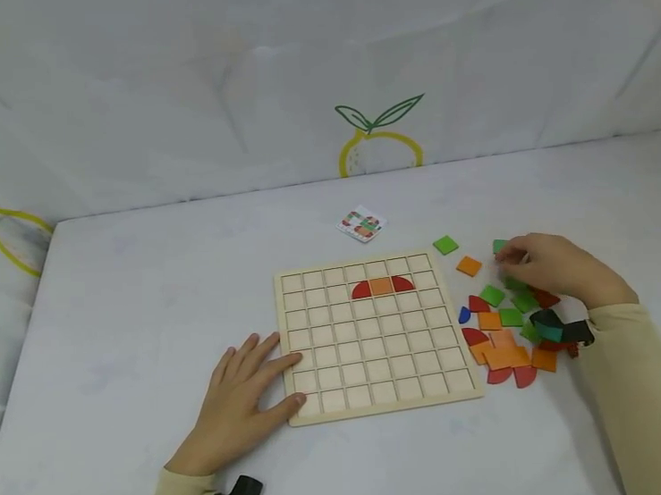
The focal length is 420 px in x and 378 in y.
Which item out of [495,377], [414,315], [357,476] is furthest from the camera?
[414,315]

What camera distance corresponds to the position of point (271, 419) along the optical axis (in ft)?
1.478

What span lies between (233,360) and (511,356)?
0.330 meters

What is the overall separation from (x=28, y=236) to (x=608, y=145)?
912mm

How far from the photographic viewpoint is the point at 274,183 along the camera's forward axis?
25.85 inches

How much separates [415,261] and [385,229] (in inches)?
2.81

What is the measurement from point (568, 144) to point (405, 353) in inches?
18.51

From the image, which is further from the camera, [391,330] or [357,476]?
[391,330]

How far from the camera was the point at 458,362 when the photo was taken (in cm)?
48.8

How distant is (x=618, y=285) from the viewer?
0.402 m

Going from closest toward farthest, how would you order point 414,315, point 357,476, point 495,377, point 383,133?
point 357,476 → point 495,377 → point 414,315 → point 383,133

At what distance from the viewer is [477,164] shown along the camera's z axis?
2.204 feet

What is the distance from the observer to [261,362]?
1.626ft

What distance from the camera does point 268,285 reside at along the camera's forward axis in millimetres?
570

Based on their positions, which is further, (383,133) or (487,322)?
(383,133)

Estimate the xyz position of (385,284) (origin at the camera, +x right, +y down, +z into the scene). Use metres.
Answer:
(0.073, 0.055, 0.553)

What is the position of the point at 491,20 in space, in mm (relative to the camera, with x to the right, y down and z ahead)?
(175, -274, 464)

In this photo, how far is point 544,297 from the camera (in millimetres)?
514

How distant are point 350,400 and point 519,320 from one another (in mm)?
232

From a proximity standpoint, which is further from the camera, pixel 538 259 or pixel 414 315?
pixel 414 315

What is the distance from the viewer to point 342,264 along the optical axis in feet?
1.898

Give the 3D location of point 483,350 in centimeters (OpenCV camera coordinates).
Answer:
(18.2, 13.7, 49.3)

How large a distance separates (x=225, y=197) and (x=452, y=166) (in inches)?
14.40
